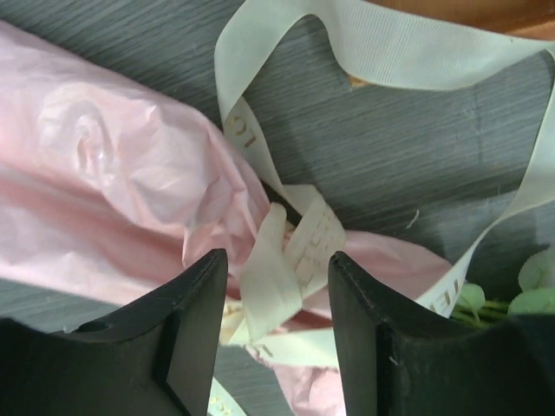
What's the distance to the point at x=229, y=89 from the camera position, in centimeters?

18.3 cm, roughly.

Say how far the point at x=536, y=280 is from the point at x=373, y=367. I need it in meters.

I get 0.163 m.

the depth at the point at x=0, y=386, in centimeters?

Roughly 3.6 cm from the viewpoint.

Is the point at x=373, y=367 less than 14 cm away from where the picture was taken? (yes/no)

yes

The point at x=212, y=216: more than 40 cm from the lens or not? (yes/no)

no

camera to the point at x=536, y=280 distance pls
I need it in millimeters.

Its depth is about 191 mm.

